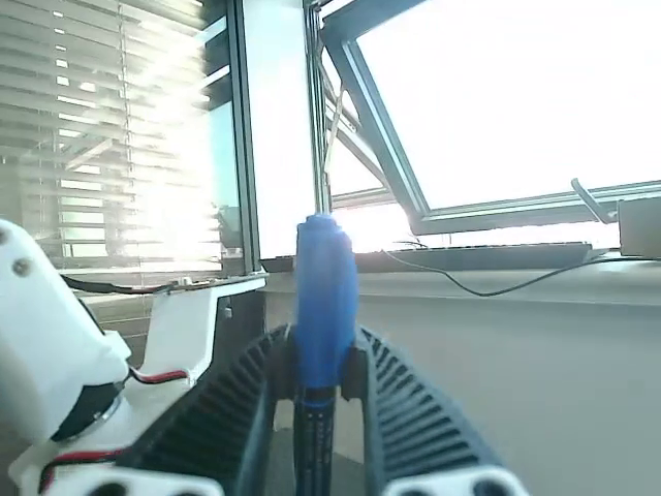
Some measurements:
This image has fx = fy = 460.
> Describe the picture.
A robot gripper with dark ribbed fingers holds a blue-capped marker or pen upright in front of a bright open window, with blinds and a white robot part on the left.
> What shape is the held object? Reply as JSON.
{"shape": "cylindrical"}
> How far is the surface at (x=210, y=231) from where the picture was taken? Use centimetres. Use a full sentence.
Looking through the camera, the surface at (x=210, y=231) is about 73 cm away.
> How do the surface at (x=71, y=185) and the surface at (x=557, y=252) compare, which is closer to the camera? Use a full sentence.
From the camera's viewpoint, the closer of the surface at (x=71, y=185) and the surface at (x=557, y=252) is the surface at (x=557, y=252).
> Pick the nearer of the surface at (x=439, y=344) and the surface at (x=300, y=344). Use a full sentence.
From the camera's viewpoint, the closer of the surface at (x=439, y=344) and the surface at (x=300, y=344) is the surface at (x=300, y=344).
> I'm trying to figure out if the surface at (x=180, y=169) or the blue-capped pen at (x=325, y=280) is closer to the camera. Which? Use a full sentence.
Between the surface at (x=180, y=169) and the blue-capped pen at (x=325, y=280), the one closer to the camera is the blue-capped pen at (x=325, y=280).
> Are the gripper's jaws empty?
No, they're holding something.
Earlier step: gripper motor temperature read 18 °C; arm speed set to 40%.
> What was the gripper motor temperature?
18 °C
